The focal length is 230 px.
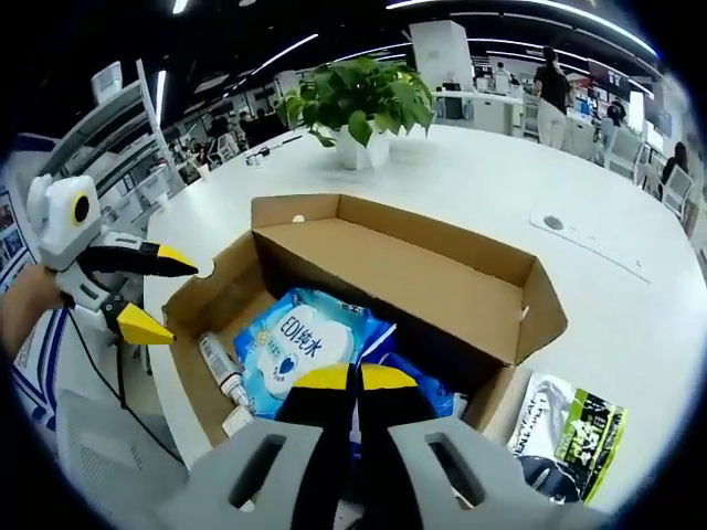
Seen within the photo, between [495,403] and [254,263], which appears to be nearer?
[495,403]

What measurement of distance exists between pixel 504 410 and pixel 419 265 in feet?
0.545

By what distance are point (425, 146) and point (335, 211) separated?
1.488 ft

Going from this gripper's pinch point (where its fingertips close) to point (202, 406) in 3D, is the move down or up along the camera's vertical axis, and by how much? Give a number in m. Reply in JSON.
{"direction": "down", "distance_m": 0.055}

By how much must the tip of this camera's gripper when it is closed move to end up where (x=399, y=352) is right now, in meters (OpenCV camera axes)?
(0.022, 0.014, 0.036)

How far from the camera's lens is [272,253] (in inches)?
9.84

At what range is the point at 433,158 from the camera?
0.546m

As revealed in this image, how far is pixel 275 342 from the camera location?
163 mm

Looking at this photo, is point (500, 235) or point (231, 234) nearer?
point (500, 235)

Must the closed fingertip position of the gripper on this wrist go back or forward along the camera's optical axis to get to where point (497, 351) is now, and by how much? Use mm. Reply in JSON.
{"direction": "back", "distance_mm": 19}

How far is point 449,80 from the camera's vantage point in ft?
11.584

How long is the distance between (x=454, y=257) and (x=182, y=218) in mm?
886

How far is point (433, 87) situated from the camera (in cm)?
387.8

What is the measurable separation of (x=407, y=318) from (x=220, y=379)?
0.193 m

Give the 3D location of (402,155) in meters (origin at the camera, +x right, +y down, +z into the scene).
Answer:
(0.135, -0.299, 0.600)

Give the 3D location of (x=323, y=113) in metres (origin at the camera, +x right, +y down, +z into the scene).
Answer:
(-0.068, -0.320, 0.428)

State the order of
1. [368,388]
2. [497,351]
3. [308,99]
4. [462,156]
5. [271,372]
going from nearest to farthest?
[368,388], [497,351], [271,372], [308,99], [462,156]

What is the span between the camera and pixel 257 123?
7.894ft

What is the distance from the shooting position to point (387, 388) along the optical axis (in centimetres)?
8.1

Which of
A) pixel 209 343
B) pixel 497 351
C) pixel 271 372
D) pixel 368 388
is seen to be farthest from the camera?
pixel 209 343

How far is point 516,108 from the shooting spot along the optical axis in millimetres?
1970

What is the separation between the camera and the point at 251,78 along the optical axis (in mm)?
4253

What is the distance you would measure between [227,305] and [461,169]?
0.536 metres

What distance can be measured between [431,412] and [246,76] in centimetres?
698.0

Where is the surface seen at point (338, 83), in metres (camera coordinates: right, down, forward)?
(-0.032, -0.351, 0.362)

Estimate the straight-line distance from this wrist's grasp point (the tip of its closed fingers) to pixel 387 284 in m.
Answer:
0.062

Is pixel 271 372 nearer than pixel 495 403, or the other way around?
pixel 495 403
